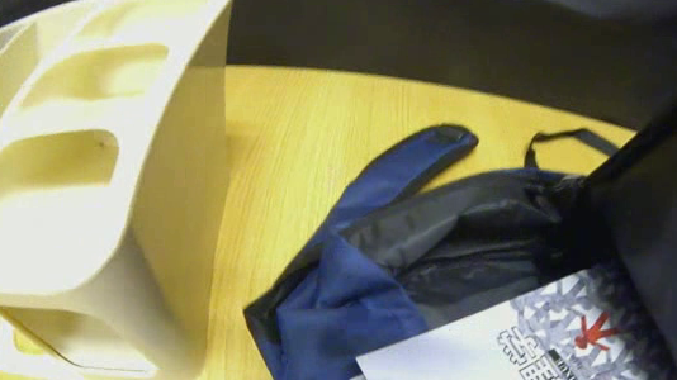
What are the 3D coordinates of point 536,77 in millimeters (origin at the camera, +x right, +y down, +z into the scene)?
(235, -174, 453)

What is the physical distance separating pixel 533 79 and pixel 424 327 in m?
0.400

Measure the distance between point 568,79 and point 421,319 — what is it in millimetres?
417

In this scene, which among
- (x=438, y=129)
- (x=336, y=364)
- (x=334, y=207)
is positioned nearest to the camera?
(x=336, y=364)

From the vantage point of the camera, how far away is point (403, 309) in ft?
0.729

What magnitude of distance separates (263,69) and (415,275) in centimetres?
36.0

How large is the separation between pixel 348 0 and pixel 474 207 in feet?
0.995

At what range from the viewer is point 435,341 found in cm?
19.2

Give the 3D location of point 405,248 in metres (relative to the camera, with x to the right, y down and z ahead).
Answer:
(0.040, 0.041, 0.239)

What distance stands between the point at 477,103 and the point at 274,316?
378mm

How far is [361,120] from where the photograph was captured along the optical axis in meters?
0.425

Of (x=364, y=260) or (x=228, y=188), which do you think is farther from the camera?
(x=228, y=188)

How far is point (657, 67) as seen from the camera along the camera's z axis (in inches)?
15.23

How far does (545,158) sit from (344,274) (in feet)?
0.982

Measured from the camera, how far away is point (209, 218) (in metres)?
0.263

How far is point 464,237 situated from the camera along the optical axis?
0.250m

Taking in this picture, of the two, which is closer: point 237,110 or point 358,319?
point 358,319

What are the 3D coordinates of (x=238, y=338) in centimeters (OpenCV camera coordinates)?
(-6.9, 10.0, 23.6)

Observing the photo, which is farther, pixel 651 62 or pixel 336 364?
pixel 651 62

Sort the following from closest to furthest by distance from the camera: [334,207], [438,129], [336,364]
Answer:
[336,364], [334,207], [438,129]

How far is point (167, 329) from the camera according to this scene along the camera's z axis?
0.170 metres

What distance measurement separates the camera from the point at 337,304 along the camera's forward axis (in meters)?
0.226

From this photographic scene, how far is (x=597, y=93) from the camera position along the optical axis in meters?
0.448
